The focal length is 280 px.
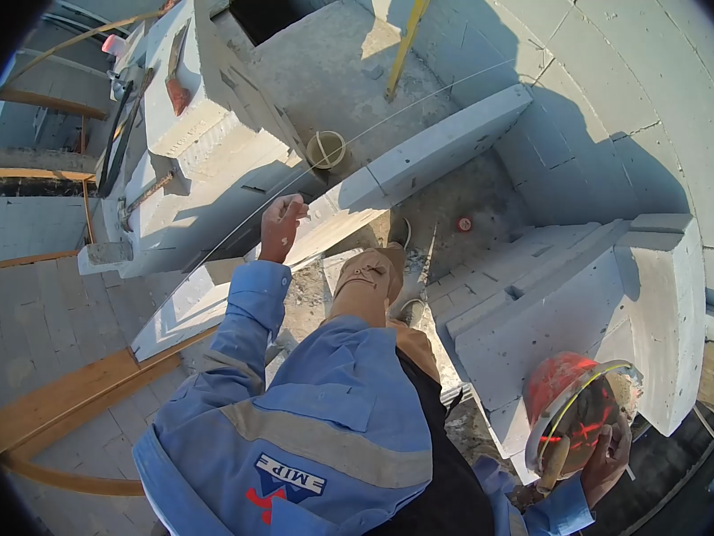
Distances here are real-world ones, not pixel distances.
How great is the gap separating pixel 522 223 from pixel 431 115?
28.10 inches

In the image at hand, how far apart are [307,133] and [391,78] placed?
1.726ft

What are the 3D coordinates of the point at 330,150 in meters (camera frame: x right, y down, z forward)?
(-0.119, -0.507, 1.108)

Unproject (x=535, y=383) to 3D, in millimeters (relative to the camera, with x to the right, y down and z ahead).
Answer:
(359, 234, 430)

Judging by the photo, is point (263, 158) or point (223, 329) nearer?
point (223, 329)

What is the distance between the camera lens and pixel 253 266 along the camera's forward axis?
45.7 cm

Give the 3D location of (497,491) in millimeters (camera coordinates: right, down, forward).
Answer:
(174, 286, 226)

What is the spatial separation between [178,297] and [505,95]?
1.161 m

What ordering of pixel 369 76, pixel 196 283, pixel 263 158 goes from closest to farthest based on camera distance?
pixel 196 283 → pixel 263 158 → pixel 369 76

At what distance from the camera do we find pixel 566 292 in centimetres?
45.1

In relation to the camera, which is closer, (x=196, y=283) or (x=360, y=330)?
(x=360, y=330)

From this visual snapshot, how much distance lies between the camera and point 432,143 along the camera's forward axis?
0.702 m

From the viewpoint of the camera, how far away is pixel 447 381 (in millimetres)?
1329

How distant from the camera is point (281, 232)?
476 mm

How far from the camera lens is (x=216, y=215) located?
2.991ft

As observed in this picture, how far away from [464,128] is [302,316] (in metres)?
1.177

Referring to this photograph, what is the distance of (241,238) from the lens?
3.999 feet

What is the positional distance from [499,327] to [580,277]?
224mm

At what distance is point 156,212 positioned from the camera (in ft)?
1.887

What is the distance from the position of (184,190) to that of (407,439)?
782mm

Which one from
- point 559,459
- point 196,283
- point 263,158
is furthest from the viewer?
point 263,158

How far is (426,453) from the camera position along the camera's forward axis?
0.675ft

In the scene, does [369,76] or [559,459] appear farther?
[369,76]
